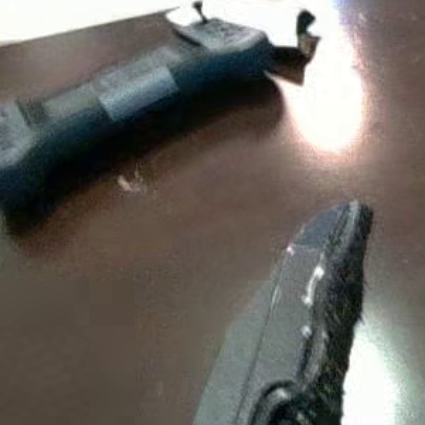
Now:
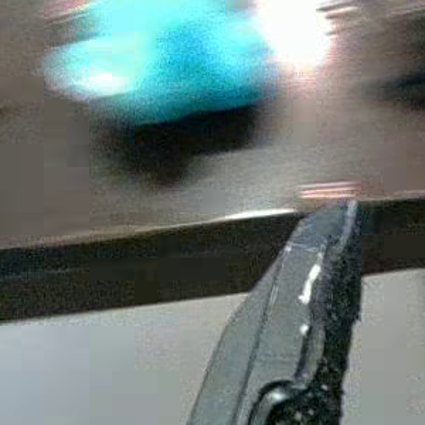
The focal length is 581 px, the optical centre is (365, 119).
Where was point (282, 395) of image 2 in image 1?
on the gripper
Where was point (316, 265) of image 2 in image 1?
on the gripper
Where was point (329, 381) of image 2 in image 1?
on the gripper
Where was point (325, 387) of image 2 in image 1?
on the gripper
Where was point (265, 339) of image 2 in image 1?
on the gripper
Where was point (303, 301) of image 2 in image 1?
on the gripper
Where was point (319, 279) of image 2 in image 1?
on the gripper
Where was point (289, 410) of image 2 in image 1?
on the gripper
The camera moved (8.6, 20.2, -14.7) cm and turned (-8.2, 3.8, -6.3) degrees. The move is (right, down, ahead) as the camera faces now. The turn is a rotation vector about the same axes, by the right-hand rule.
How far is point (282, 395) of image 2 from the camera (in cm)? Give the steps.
Same point in image 1: it moves with the camera, so can't triangulate
Depth ≈ 6.7 cm
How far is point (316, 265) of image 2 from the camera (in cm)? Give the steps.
Same point in image 1: it moves with the camera, so can't triangulate
Depth ≈ 8.6 cm
